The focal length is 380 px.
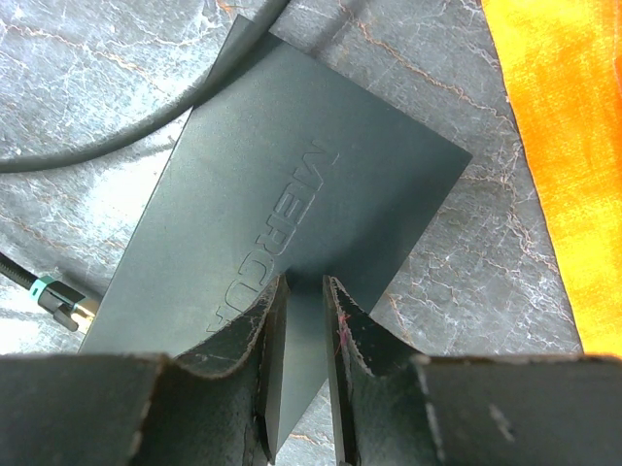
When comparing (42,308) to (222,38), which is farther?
(42,308)

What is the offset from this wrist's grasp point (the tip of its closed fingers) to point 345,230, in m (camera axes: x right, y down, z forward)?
(0.016, -0.022, 0.002)

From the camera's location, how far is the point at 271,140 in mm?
145

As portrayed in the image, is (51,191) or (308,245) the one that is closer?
(308,245)

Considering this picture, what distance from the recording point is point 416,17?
0.153 m

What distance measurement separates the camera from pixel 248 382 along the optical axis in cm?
7.7

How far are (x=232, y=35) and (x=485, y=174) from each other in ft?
0.388

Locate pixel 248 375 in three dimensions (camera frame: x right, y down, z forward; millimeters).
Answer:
(-12, 29, 77)

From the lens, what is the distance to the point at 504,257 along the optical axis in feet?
0.569

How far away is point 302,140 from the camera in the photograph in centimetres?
14.4

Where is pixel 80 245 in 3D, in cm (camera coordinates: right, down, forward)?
(-10.9, 0.5, 18.0)

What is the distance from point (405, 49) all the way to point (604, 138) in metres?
0.092

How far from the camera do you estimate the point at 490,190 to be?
6.58 inches

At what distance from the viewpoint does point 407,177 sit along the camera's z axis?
146mm

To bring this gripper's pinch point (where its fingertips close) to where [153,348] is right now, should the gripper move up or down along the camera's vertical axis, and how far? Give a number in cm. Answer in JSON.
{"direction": "down", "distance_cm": 2.9}

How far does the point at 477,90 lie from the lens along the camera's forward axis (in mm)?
158

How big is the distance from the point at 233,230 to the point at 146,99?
0.072m

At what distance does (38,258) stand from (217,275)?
0.098 m

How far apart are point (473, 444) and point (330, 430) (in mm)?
185

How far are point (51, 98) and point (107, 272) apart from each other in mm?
82

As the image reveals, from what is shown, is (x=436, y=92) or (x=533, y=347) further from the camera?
(x=533, y=347)

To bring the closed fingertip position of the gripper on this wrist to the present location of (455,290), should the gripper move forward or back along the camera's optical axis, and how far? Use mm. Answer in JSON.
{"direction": "forward", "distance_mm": 29}

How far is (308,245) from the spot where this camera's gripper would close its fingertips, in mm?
17

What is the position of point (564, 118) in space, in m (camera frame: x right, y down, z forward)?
(0.107, -0.048, 0.158)

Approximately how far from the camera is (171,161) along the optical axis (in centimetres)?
14.8
